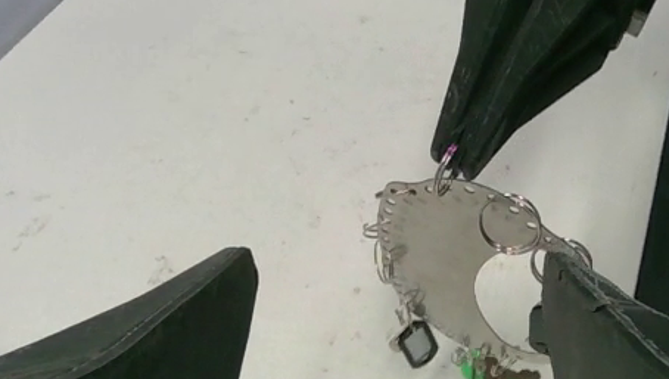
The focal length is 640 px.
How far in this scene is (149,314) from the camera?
10.5cm

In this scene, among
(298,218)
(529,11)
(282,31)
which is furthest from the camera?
(282,31)

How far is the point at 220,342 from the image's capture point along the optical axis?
0.129 metres

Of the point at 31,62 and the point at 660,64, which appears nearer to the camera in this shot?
the point at 660,64

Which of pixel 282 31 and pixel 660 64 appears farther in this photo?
pixel 282 31

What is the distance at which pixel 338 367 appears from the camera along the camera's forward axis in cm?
44.7

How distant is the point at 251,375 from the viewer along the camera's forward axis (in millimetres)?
459

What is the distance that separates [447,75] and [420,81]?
2.6 centimetres

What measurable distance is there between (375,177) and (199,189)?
0.510ft

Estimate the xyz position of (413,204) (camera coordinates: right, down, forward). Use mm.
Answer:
(30, 5, 237)

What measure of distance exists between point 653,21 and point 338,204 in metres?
0.362

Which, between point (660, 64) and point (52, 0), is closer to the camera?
point (660, 64)

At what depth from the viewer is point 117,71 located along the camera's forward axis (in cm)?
70.7

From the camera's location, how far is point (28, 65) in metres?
0.745

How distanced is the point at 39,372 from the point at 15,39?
2.682ft

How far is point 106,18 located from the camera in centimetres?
77.5

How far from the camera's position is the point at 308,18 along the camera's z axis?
0.700m

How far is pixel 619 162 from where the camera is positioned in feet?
1.649

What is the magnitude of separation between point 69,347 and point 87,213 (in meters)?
0.528

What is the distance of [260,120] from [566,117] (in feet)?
0.931

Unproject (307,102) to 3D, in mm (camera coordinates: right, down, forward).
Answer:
(-24, -83, 619)

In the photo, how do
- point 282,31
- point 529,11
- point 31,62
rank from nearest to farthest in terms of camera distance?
point 529,11 → point 282,31 → point 31,62

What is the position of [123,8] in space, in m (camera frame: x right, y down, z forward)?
(-0.244, -0.212, 0.781)
